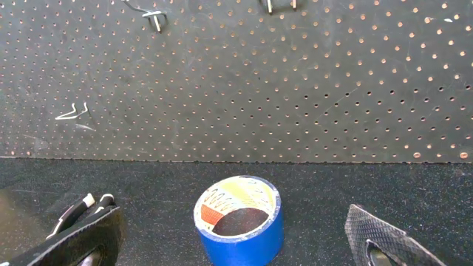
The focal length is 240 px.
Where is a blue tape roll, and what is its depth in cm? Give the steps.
Pixel: (250, 248)
Endpoints: (194, 220), (282, 220)
Size in pixels = 282 − 194 = 88 px
Real size ≈ 8.9 cm
Depth = focal length × real size ÷ size in pixels = 240 × 8.9 ÷ 88 = 24.3 cm
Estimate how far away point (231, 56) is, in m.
0.328
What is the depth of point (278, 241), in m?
0.247
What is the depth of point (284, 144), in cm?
36.5
